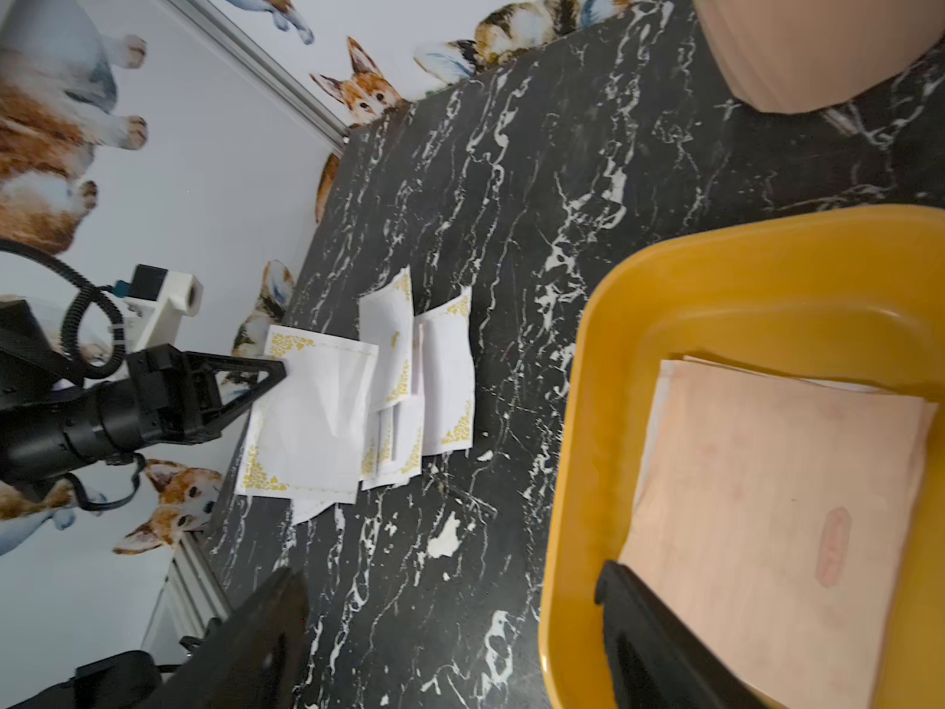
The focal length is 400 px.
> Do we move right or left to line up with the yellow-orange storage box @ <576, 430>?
right
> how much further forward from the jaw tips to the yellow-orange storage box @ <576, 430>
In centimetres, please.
12.2
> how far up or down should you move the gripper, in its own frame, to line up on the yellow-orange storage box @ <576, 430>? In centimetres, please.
4.5 down
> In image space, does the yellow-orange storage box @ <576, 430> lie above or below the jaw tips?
above
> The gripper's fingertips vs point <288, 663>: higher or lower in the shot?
higher
